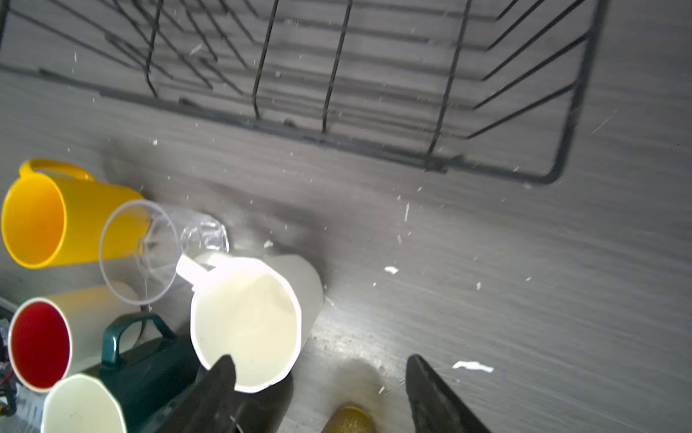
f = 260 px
Judging by eye, the spot at pixel <406, 55> is 26.1cm from the camera.
The picture puts the spot at pixel <417, 396> at a depth of 8.6cm.
From where the picture was taken, the spot at pixel <294, 162> is about 27.5cm away.
In camera coordinates, the spot at pixel <593, 171> has a depth of 24.6cm.
The distance between the lens and the spot at pixel <355, 78> is 26.6cm.
From where the picture was taken, the spot at pixel <462, 241> is about 25.7cm away.
